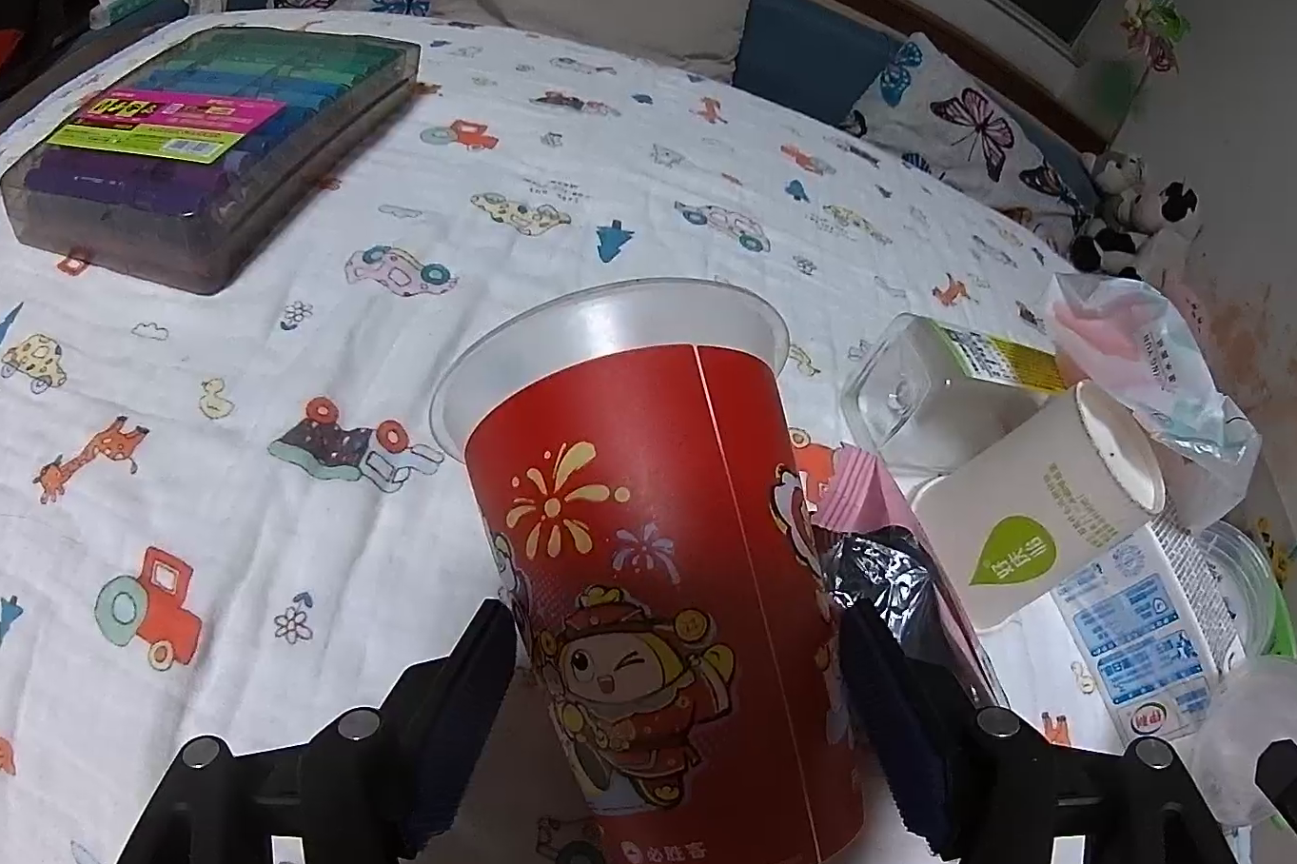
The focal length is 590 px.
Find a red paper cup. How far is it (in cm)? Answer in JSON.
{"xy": [616, 423], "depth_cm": 9.4}
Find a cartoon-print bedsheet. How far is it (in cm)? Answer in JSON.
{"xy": [187, 514], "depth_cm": 13.0}
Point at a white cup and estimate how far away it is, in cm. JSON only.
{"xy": [1070, 483], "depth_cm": 14.9}
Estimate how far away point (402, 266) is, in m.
0.214
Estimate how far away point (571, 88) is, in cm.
34.7
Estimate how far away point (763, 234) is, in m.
0.303
